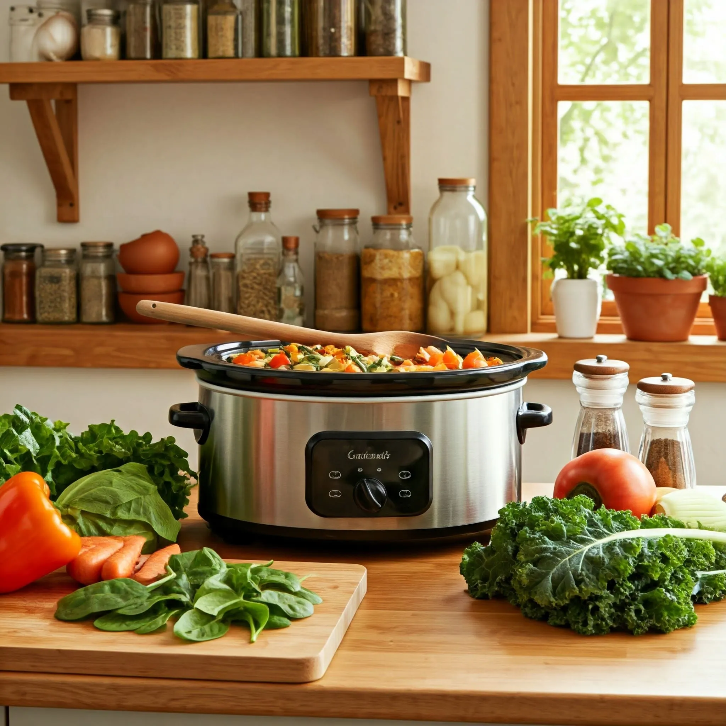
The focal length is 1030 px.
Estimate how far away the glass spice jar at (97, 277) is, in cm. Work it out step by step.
Opposite edges: (96, 241), (98, 323)
Actual size ≈ 22.0 cm
Apparent size = √((98 - 96)² + (323 - 241)²) = 82 px
Depth = focal length · actual size / apparent size = 1030 · 22.0 / 82 = 276.3 cm
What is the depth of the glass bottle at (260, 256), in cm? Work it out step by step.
Opposite edges: (257, 191), (257, 318)
Actual size ≈ 32.8 cm
Apparent size = 318 - 191 = 127 px
Depth = focal length · actual size / apparent size = 1030 · 32.8 / 127 = 266.0 cm
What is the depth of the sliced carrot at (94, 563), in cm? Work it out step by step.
Opposite edges: (112, 536), (80, 582)
Actual size ≈ 5.7 cm
Apparent size = √((112 - 80)² + (582 - 536)²) = 56 px
Depth = focal length · actual size / apparent size = 1030 · 5.7 / 56 = 104.8 cm
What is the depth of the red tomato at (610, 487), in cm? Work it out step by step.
Opposite edges: (555, 479), (655, 500)
Actual size ≈ 11.7 cm
Apparent size = √((655 - 555)² + (500 - 479)²) = 102 px
Depth = focal length · actual size / apparent size = 1030 · 11.7 / 102 = 118.1 cm
